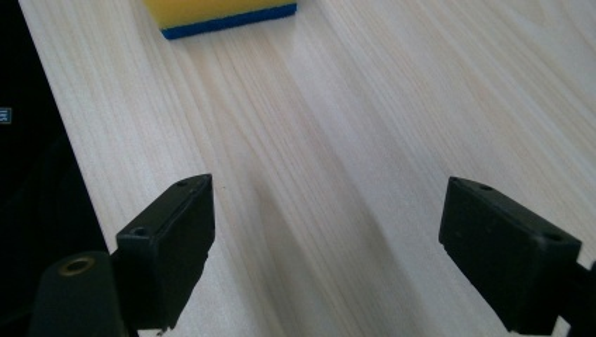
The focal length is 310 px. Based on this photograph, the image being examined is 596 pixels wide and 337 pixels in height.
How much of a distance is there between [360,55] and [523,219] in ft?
0.376

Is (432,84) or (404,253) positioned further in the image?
(432,84)

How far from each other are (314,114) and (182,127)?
6.3 centimetres

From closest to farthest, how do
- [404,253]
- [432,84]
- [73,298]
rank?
[73,298] < [404,253] < [432,84]

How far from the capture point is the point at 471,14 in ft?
0.528

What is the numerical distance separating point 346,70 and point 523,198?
100 millimetres

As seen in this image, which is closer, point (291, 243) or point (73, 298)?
point (73, 298)

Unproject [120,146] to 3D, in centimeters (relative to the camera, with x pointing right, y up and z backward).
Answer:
(-8.2, 1.0, -14.1)

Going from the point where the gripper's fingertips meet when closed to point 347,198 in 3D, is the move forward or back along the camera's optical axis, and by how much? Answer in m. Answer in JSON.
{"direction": "forward", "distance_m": 0.023}

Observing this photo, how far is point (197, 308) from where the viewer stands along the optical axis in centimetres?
12.3

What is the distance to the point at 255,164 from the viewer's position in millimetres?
139

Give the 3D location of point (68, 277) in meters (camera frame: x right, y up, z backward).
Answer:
(-0.044, -0.021, -0.058)

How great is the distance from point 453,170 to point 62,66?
19.6 centimetres

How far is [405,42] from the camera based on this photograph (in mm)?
156

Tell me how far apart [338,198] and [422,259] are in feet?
0.143

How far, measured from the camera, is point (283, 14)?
0.514 ft

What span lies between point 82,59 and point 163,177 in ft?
0.255

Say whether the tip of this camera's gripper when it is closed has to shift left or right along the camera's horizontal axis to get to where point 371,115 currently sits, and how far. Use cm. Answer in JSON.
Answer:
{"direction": "right", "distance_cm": 2.7}

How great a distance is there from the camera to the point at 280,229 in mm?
132

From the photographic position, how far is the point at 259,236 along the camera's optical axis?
131 millimetres

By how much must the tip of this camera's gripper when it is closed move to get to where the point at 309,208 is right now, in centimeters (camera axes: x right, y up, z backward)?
(-0.3, -1.1, -2.2)

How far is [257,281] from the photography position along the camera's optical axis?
12.6 cm

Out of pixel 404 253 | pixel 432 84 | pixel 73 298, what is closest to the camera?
pixel 73 298

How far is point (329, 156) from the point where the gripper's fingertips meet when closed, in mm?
31

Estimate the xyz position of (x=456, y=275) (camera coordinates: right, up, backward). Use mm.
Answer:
(67, -45, -128)

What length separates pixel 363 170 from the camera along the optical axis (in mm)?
139

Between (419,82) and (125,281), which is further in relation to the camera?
(419,82)
